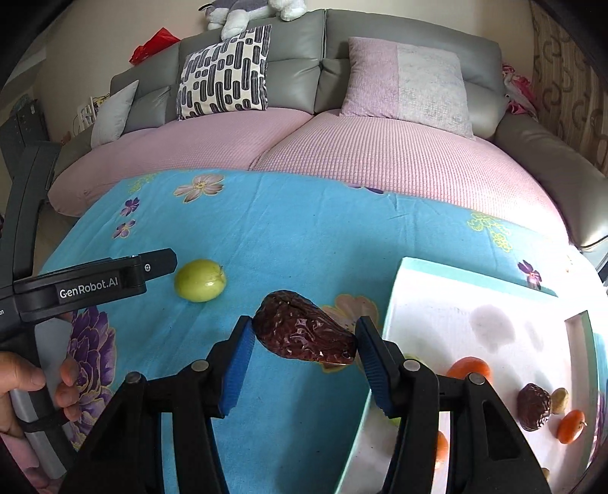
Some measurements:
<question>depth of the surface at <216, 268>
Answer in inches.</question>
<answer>7.6 in</answer>
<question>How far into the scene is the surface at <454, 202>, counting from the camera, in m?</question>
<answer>0.314 m</answer>
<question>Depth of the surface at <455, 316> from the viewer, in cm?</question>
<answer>17.1 cm</answer>
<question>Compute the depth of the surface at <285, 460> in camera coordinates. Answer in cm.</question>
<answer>11.2 cm</answer>
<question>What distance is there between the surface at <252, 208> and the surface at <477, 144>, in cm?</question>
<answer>62.1 cm</answer>
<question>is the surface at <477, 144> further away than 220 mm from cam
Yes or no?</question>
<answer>yes</answer>
